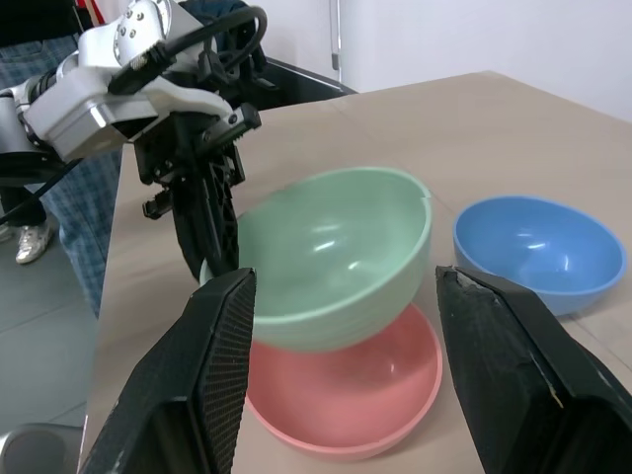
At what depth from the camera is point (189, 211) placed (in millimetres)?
231

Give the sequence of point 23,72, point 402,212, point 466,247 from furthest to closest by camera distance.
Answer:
point 23,72
point 466,247
point 402,212

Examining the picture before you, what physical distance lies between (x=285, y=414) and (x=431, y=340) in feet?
0.351

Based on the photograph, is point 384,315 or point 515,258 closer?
point 384,315

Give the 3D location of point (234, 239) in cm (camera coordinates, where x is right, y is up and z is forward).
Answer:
(-4.4, -0.4, 23.6)

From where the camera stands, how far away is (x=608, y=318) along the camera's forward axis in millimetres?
319

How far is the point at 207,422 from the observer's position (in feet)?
0.201

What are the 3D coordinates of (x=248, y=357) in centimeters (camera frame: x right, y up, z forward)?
(-1.4, -2.9, 9.0)

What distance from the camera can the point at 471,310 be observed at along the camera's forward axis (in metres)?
0.080

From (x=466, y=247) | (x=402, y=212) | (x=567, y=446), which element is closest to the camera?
(x=567, y=446)

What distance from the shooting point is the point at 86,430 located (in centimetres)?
27.7

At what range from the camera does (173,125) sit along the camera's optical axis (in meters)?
0.219

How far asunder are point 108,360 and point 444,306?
0.319 meters

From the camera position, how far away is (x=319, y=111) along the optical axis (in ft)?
2.403

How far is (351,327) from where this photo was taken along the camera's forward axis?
0.191 metres

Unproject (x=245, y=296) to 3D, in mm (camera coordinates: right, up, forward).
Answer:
(-14, -15, 91)

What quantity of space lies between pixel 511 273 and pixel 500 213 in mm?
57

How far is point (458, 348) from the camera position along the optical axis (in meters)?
0.086

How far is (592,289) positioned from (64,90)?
35.0cm

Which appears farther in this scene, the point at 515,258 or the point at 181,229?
the point at 515,258

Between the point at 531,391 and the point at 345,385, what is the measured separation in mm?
240

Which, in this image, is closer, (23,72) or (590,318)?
(590,318)

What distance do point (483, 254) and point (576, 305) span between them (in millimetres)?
88
